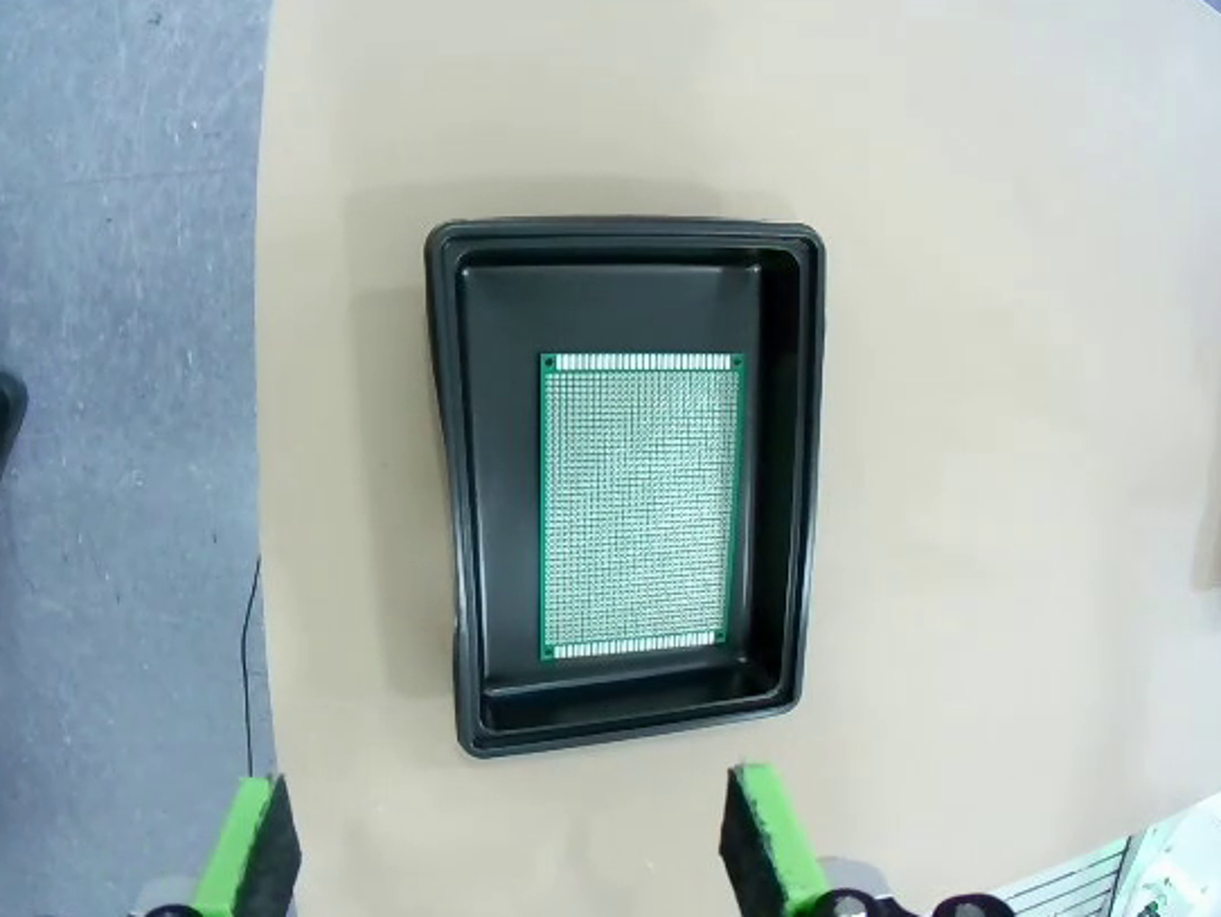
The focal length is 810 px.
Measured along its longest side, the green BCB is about 119 mm.
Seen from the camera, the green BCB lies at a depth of 307 mm.
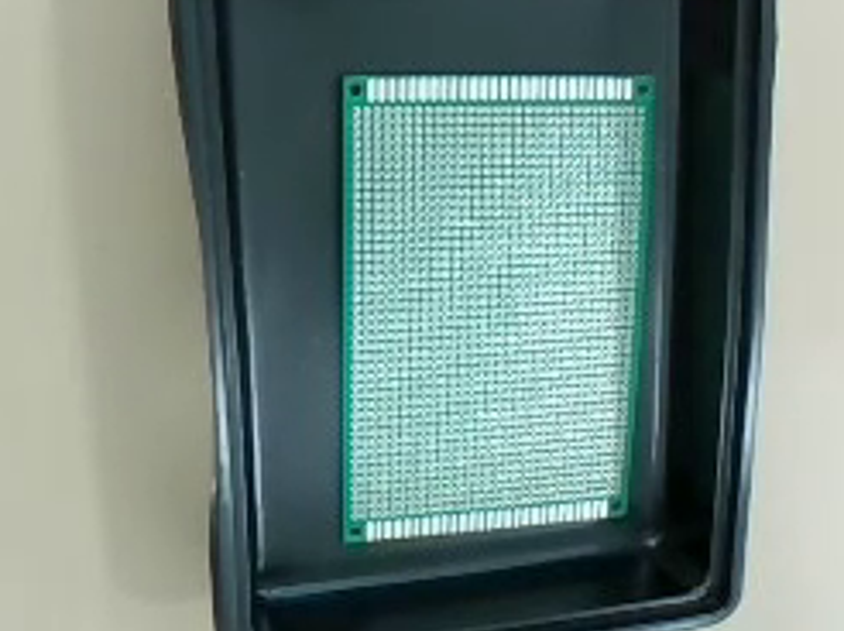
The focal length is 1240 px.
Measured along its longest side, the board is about 118 mm.
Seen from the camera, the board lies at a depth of 307 mm.
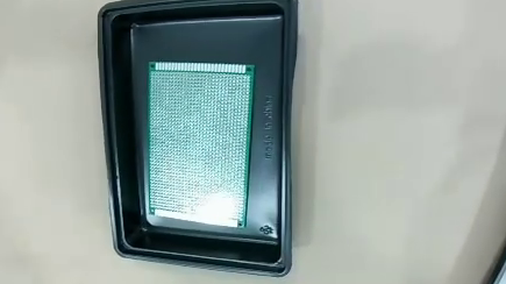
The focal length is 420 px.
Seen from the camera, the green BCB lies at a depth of 301 mm.
